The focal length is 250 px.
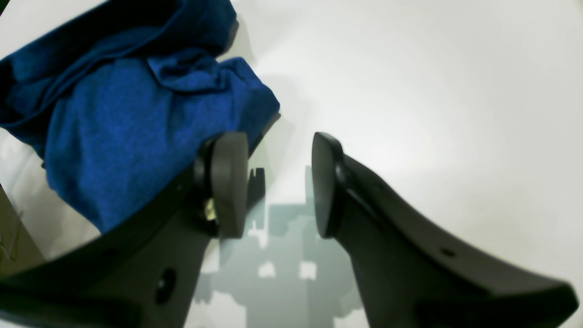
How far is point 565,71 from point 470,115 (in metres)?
0.058

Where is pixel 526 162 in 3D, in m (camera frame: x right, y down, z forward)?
(0.139, -0.001, 0.146)

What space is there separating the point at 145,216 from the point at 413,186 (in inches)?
5.90

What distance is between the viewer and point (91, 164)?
0.488ft

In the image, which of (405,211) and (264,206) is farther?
(264,206)

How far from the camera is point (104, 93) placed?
0.511 feet

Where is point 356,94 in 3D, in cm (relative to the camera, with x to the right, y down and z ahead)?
(4.6, -4.9, 17.5)

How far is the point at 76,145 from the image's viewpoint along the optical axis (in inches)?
6.19

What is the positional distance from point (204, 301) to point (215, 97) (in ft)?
0.492

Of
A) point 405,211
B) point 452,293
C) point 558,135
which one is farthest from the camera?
point 558,135

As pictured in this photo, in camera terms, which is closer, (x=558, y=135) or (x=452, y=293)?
(x=452, y=293)

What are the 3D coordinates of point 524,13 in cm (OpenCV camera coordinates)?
(14.7, -9.5, 15.4)

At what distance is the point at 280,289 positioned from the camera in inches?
6.91

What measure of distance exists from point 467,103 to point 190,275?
179 mm

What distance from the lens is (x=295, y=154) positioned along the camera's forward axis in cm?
18.2

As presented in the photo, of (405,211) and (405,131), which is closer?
(405,211)

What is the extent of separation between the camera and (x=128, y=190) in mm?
142

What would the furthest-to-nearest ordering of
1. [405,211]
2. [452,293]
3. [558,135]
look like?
[558,135]
[405,211]
[452,293]

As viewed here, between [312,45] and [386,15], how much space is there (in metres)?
0.055

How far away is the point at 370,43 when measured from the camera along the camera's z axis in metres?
0.176

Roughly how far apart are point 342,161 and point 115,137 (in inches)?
5.39

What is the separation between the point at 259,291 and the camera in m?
0.179

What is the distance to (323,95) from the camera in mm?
181
